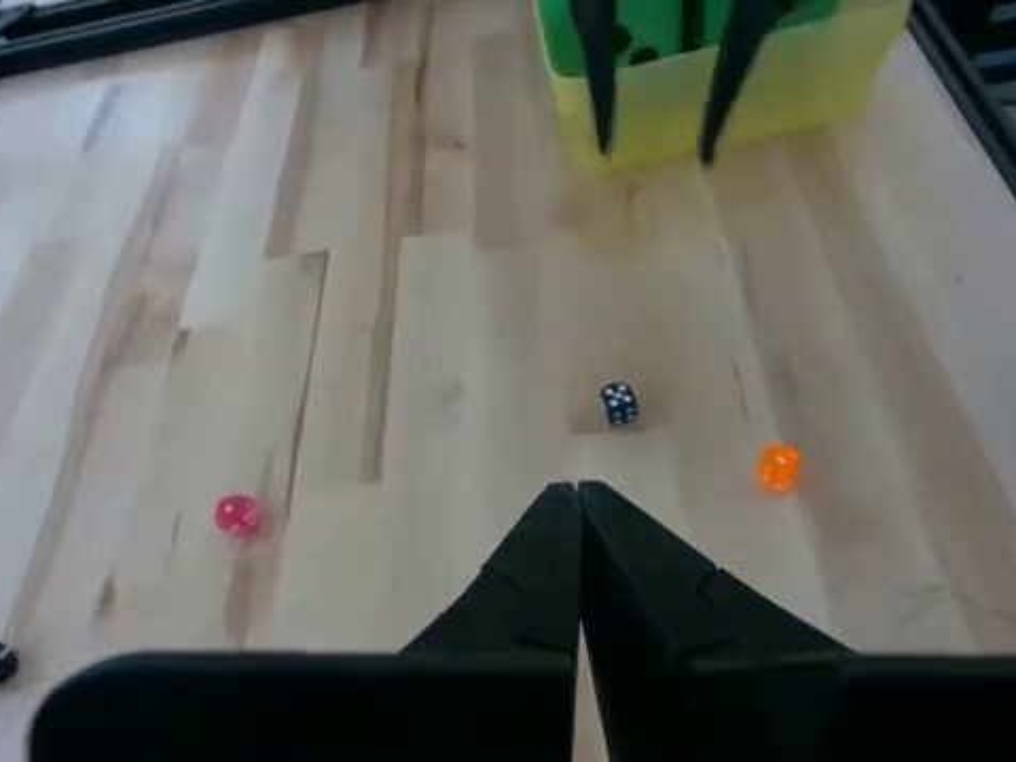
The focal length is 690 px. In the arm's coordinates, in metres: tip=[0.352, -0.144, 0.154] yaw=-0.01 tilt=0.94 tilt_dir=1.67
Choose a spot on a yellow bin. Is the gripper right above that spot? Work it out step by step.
Yellow bin: at (822, 56)
Spot straight below the gripper: (620, 692)
Offset right in the picture ≈ 0.131 m
Offset up in the picture ≈ 0.290 m
Picture right, in the arm's axes = (cos(yaw), sin(yaw)) = (cos(-0.01), sin(-0.01)) = (1.000, -0.010)
Picture up, in the arm's axes = (-sin(yaw), cos(yaw)) = (0.010, 1.000)
Move = offset right * picture right + offset up * picture up = 0.131 * (1.000, -0.010) + 0.290 * (0.010, 1.000) = (0.134, 0.289) m
New position = tip + move = (0.352, -0.144) + (0.134, 0.289) = (0.486, 0.145) m
Length of the move = sqrt(0.134^2 + 0.289^2) = 0.319 m
Lined up (within 0.02 m)? 0.319 >= 0.02, so no
